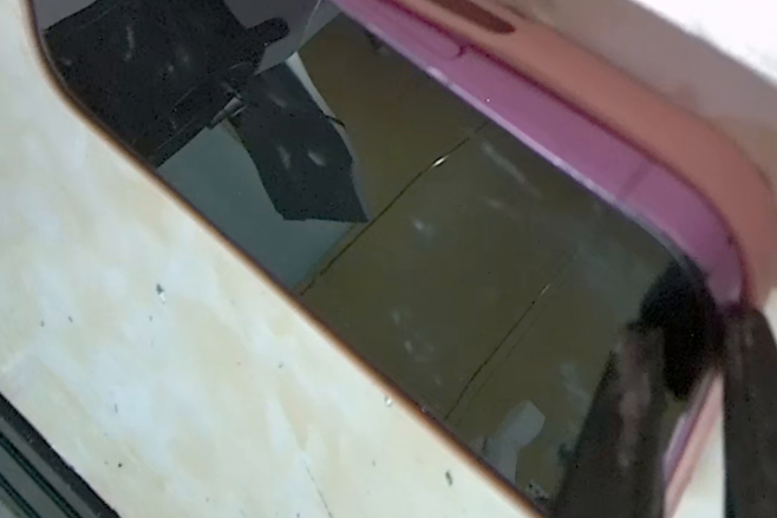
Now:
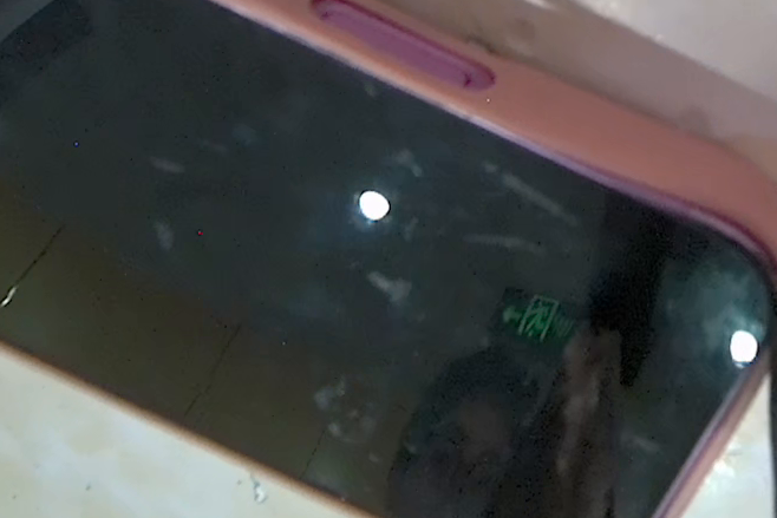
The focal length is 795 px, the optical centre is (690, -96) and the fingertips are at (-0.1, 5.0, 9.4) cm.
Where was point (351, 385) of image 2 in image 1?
[413, 309]
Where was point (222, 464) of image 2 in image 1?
[351, 366]
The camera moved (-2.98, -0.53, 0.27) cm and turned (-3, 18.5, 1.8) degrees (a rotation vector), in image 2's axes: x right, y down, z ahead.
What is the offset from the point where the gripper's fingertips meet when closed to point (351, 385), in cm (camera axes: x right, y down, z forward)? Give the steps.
Match in image 1: (413, 309)
Lens distortion: small
Corrected for the turn = (413, 309) rotated by (3, -18.5, -1.8) degrees = (105, 341)
Shift in x = 105 - 351 = -246 px
Pixels from centre = 105 - 690 = -585 px
Depth = (focal length * move right - pixels from centre * move ahead) / shift = (795 * (-2.98) - (-585) * 0.27) / (-246) = (-2369.1 - (-157.95)) / (-246) = -2211.15 / (-246) = 9.0 cm
Right of the camera: about -3.8 cm
Down from the camera: about 5.1 cm
From the fingertips = (right, down, depth) - fingertips = (-3.8, 5.1, 9.0) - (-0.1, 5.0, 9.4) = (-3.7, 0.1, -0.4) cm
Would closing now pinch that exact spot? maybe
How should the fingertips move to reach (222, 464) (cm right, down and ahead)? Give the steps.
Match in image 1: (351, 366)
Lens distortion: small
Corrected for the turn = (351, 366) rotated by (3, -18.5, -1.8) degrees = (23, 422)
Shift in x = 23 - 222 = -199 px
Pixels from centre = 23 - 690 = -667 px
Depth = (focal length * move right - pixels from centre * move ahead) / shift = (795 * (-2.98) - (-667) * 0.27) / (-199) = (-2369.1 - (-180.09)) / (-199) = -2189.01 / (-199) = 11.0 cm
Right of the camera: about -6.5 cm
Down from the camera: about 7.3 cm
From the fingertips = (right, down, depth) - fingertips = (-6.5, 7.3, 11.0) - (-0.1, 5.0, 9.4) = (-6.4, 2.3, 1.6) cm
Would closing now pinch that exact spot? no
